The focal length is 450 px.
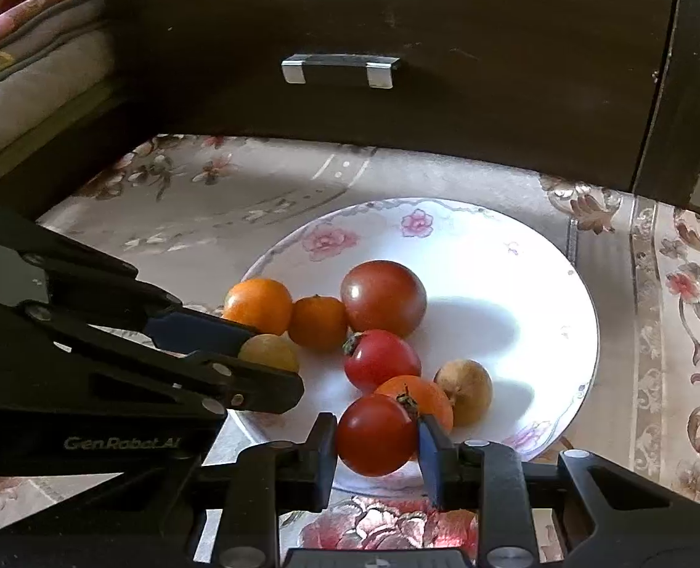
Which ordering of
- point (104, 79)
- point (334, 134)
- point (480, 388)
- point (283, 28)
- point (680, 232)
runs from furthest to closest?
1. point (104, 79)
2. point (334, 134)
3. point (283, 28)
4. point (680, 232)
5. point (480, 388)

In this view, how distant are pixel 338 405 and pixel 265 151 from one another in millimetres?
264

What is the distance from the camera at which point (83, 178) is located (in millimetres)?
427

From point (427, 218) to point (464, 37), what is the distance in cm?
13.3

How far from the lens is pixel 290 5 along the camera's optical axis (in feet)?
1.012

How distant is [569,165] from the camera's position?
0.299 m

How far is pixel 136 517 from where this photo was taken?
0.061m

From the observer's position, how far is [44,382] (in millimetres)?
84

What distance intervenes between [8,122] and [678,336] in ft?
1.882

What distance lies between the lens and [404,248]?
278mm

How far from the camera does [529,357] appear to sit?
21.0cm

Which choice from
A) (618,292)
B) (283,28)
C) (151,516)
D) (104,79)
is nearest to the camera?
(151,516)

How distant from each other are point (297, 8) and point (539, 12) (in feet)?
0.588

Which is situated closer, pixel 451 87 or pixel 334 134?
pixel 451 87

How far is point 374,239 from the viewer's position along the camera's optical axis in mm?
280

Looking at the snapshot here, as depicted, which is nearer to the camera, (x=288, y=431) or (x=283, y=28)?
(x=288, y=431)

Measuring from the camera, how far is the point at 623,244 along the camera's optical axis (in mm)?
274

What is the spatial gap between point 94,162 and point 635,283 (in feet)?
1.694

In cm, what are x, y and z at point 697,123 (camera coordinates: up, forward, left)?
(11.4, 22.9, -23.0)

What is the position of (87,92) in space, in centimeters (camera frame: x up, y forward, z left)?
(22.0, 42.4, 29.9)

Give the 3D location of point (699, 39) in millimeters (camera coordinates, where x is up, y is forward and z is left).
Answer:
(160, 192, -213)

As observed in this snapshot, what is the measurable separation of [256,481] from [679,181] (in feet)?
1.089
